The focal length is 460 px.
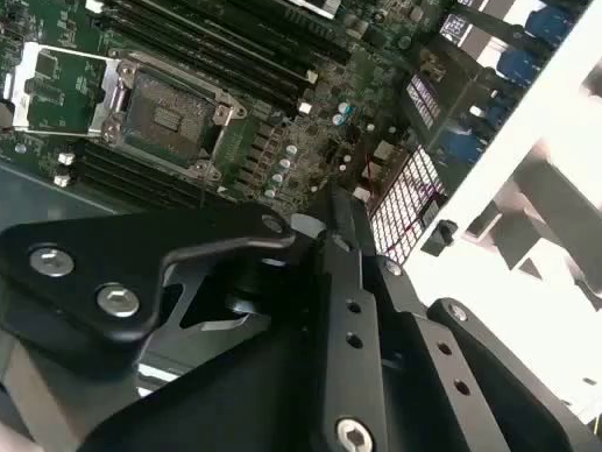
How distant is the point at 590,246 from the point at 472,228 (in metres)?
0.095

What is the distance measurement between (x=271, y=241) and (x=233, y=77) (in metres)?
0.247

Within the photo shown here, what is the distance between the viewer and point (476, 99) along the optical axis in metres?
0.219

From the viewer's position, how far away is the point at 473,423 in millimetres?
73

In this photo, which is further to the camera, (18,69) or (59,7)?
(59,7)

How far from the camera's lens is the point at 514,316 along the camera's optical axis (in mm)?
450

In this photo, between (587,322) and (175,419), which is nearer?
(175,419)

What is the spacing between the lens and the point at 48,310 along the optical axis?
66mm

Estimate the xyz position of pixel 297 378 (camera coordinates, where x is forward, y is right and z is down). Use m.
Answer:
(0.079, -0.001, 0.026)

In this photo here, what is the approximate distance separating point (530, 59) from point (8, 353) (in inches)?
8.33

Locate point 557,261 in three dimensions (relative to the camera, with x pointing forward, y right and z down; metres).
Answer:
(0.408, 0.230, 0.032)

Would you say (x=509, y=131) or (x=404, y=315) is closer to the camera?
(x=404, y=315)

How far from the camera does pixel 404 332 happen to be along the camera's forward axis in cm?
9.8

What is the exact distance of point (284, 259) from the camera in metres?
0.113

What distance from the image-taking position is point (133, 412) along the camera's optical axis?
0.061m

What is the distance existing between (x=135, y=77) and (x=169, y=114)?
3.4 cm

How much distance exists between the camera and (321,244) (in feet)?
0.379

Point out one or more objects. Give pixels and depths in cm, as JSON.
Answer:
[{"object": "motherboard socket", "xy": [168, 111], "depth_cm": 34.1}]
